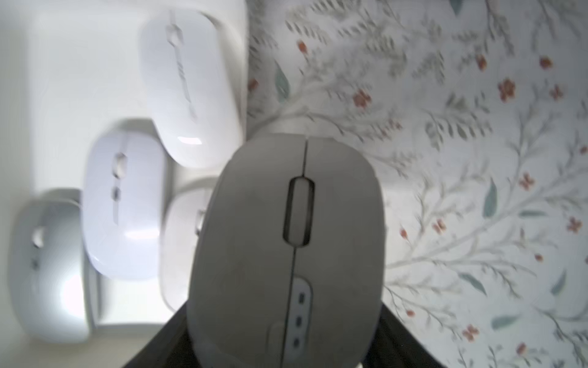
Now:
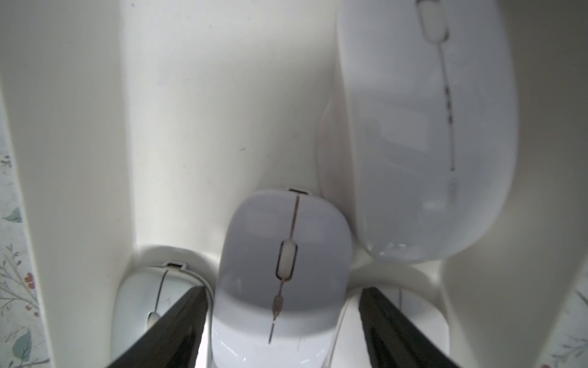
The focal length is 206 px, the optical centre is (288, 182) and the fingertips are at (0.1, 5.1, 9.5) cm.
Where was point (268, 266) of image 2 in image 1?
[108, 168]
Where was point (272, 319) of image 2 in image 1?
[113, 200]
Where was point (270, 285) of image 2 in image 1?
[110, 180]
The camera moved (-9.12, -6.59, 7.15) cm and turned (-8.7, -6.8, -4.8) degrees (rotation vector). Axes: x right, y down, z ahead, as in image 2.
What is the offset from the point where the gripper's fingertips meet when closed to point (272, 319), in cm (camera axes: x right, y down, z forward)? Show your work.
In image 1: (113, 200)
Lens distortion: small
With the camera's turn undone = (113, 200) rotated by (8.7, 6.8, 4.8) degrees = (151, 156)
Shift in y = 156 − 319 = -163 px
Pixels from centre = 156 − 182 = -26 px
Depth = (focal length × move down − pixels from centre × move ahead) ÷ shift = (206 × (-6.59) − (-26) × 7.15) ÷ (-163) = (-1357.54 − (-185.9)) ÷ (-163) = -1171.64 ÷ (-163) = 7.2 cm
Right of the camera ≈ -0.5 cm
Down from the camera ≈ 4.5 cm
Offset = (right, down, depth) − fingertips = (-0.5, 4.5, 7.2) − (0.1, 5.1, 9.5) = (-0.6, -0.6, -2.3) cm
Would the fingertips close on that exact spot? maybe
